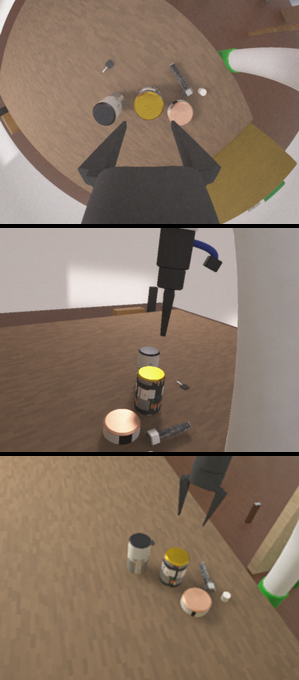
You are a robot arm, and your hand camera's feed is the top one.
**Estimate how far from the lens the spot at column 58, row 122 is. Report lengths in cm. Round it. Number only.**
44

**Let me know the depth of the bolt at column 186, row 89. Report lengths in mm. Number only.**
349

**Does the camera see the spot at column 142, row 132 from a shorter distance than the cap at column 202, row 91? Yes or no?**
No

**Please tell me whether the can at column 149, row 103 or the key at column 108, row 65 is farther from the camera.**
key

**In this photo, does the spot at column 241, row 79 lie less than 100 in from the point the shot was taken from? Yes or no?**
Yes

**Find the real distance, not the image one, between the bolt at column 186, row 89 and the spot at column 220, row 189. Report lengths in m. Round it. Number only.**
0.49

